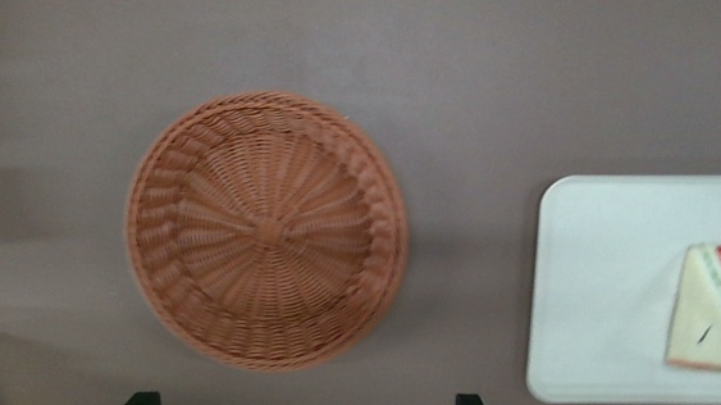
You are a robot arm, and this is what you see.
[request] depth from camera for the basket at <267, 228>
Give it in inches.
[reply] The basket at <267, 228> appears at a camera distance of 21.6 inches.
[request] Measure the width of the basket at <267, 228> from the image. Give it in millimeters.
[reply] In reality, the basket at <267, 228> is 290 millimeters wide.
